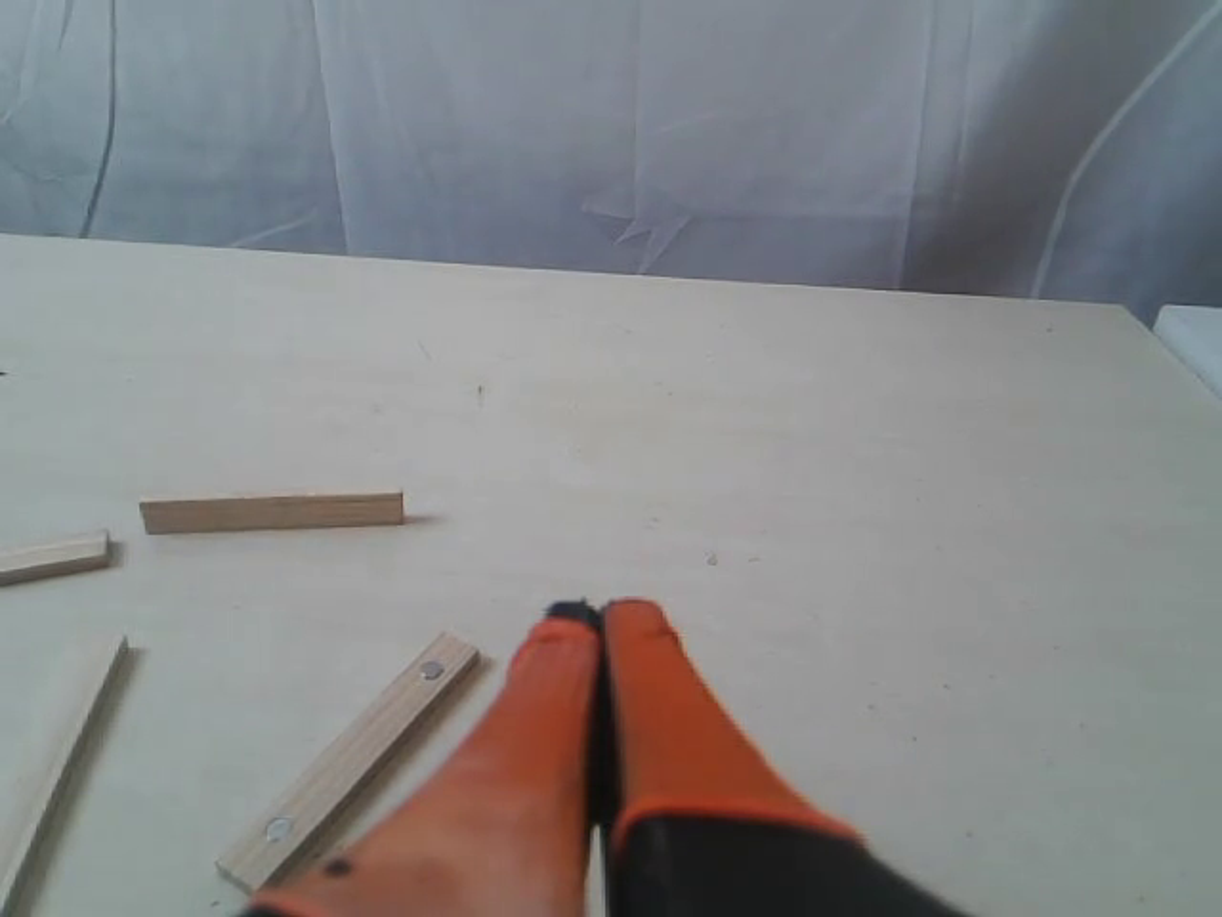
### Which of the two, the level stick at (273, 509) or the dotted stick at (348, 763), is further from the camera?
level stick

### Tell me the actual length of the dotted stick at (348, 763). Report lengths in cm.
11.0

